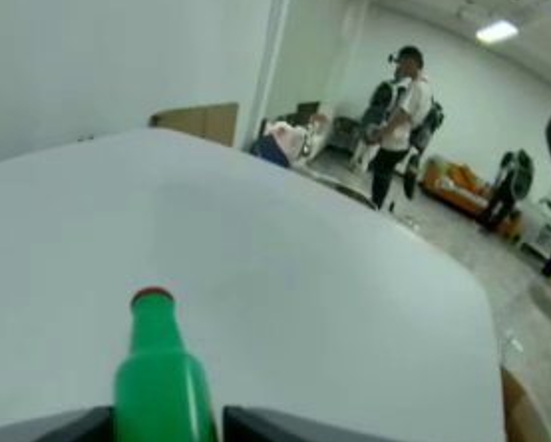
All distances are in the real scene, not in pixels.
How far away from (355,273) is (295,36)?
2702 millimetres

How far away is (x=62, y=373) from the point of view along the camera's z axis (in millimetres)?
122

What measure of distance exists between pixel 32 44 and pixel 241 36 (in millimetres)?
968

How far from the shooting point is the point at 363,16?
4.85m

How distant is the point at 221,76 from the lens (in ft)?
3.80

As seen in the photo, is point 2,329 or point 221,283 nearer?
point 2,329

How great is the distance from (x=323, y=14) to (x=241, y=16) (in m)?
2.52

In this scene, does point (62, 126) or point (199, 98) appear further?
point (199, 98)

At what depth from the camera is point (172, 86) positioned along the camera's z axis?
2.844ft

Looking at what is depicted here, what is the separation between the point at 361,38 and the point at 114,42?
5.51m

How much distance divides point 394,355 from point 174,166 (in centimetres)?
35.1

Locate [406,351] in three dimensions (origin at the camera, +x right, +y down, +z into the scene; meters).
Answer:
(0.118, 0.106, 0.254)

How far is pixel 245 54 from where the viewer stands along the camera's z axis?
130.4cm

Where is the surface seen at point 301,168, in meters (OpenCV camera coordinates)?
(0.258, -0.512, 3.080)

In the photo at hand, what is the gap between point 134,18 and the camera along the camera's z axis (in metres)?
0.62

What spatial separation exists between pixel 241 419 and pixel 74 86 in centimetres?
68.8

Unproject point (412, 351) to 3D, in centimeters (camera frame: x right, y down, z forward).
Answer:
(12.5, 10.7, 25.8)

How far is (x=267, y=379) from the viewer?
0.18 m

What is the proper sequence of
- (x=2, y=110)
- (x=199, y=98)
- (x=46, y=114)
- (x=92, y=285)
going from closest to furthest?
1. (x=92, y=285)
2. (x=2, y=110)
3. (x=46, y=114)
4. (x=199, y=98)

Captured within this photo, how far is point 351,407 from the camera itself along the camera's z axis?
7.30 inches

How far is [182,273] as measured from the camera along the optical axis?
0.23 meters

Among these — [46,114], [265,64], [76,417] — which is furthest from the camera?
[265,64]
